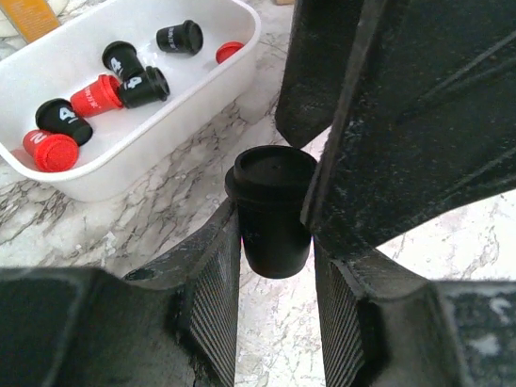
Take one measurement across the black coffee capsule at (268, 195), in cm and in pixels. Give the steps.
Actual size ≈ 5.0 cm
Endpoints: (262, 275), (273, 146)
Apparent size = √((273 - 262)² + (275 - 146)²) = 129 px
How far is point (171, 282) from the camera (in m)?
0.07
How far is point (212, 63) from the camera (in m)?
0.41
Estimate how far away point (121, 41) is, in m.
0.38
